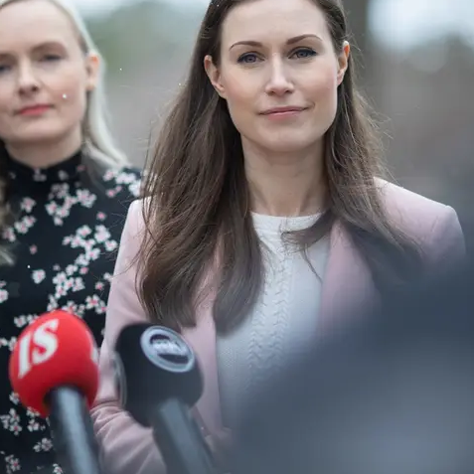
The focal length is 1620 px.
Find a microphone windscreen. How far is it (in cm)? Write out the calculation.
Pixel: (54, 360)
Edge pixels: (21, 400), (84, 324)
Size in the image = sqrt((84 - 21)**2 + (400 - 324)**2) = 99 px
Actual size ~ 8.3 cm
Distance from the camera = focal length * actual size / size in the image = 1620 * 8.3 / 99 = 135.8 cm
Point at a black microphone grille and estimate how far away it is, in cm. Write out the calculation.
Pixel: (155, 369)
Edge pixels: (124, 328), (189, 405)
Size in the image = sqrt((189 - 124)**2 + (405 - 328)**2) = 101 px
Actual size ~ 8.4 cm
Distance from the camera = focal length * actual size / size in the image = 1620 * 8.4 / 101 = 134.7 cm
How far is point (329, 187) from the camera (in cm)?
164.8
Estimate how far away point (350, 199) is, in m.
1.635
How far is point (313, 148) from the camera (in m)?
1.648
